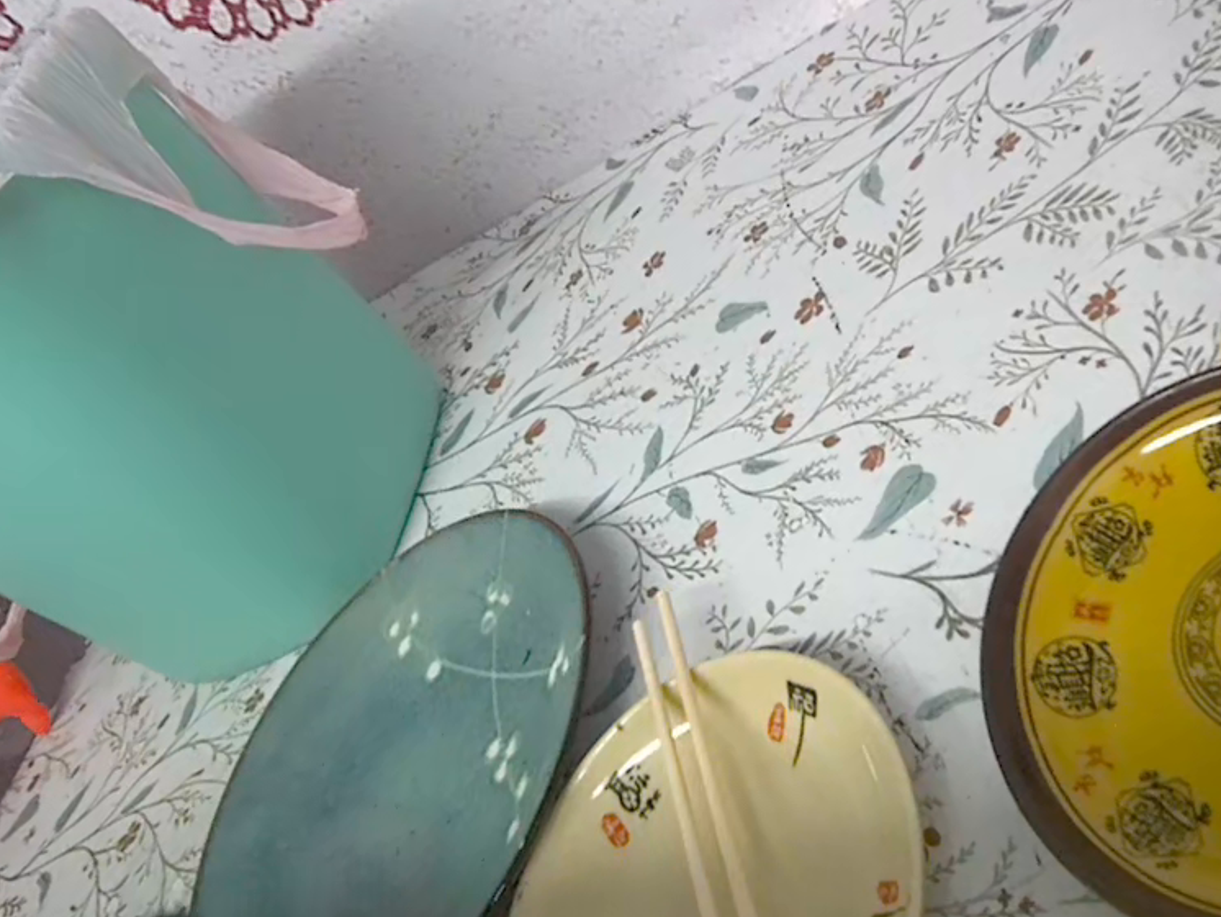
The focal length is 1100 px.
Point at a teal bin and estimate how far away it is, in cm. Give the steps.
Position in the image: (138, 433)
Edge pixels: (53, 620), (241, 244)
Span in pixels = sqrt((241 - 53)^2 + (620 - 244)^2) = 420 px
True span ≈ 20.2 cm
Distance from the camera = focal length * true span / span in pixels = 1100 * 20.2 / 420 = 52.9 cm
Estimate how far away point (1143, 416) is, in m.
0.33
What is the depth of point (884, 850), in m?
0.30
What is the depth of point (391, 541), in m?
0.59
